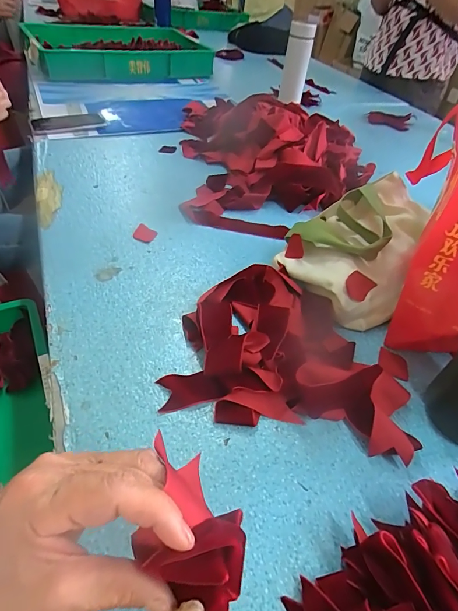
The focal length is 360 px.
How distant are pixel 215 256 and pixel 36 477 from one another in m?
0.421

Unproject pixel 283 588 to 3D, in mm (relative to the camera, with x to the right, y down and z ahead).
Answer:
(40, 210, 266)

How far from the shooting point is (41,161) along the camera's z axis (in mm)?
704

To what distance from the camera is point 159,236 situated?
0.568 meters

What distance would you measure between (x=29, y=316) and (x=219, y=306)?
0.427 metres

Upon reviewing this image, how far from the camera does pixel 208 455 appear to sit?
1.090 feet

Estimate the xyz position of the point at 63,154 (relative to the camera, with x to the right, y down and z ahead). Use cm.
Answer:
(-33.9, -30.8, 73.3)

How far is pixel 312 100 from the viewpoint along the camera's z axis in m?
1.103

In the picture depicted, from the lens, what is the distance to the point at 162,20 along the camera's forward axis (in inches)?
57.54

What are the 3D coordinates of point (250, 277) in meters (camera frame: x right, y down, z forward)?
(0.028, -0.036, 0.472)

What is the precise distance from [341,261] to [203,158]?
1.528 feet

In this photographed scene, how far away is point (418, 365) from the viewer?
0.437 metres

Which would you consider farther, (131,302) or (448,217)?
(131,302)

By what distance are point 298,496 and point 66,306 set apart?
334mm

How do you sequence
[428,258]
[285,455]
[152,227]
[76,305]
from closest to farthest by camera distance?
[285,455]
[428,258]
[76,305]
[152,227]

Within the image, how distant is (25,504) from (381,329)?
0.428 meters

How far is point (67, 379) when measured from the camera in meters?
0.370

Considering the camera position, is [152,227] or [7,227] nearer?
[152,227]

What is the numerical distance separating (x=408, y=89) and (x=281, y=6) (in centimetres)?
100.6

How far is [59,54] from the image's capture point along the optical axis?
1014mm

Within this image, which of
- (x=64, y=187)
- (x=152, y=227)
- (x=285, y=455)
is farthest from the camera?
(x=64, y=187)

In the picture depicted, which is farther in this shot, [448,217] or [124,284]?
[124,284]

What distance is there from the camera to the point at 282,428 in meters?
0.356
